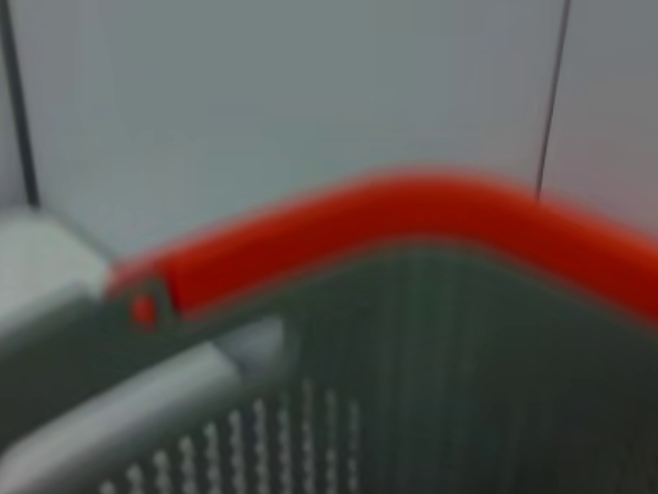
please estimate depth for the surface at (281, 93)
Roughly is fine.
46 cm

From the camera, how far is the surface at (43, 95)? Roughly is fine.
64 cm

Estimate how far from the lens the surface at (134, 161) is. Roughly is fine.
59 cm

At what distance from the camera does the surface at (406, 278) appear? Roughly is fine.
35 cm

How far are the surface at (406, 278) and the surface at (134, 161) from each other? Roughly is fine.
28 cm

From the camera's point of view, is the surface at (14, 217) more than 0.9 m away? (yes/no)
no

